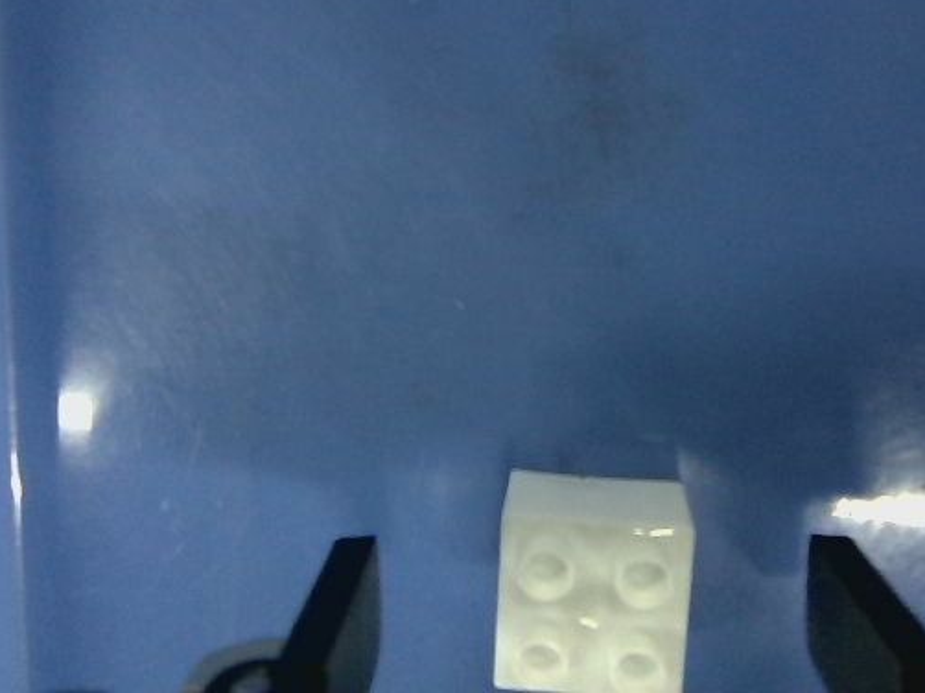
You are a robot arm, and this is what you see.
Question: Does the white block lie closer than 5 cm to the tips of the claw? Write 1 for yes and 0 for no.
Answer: 1

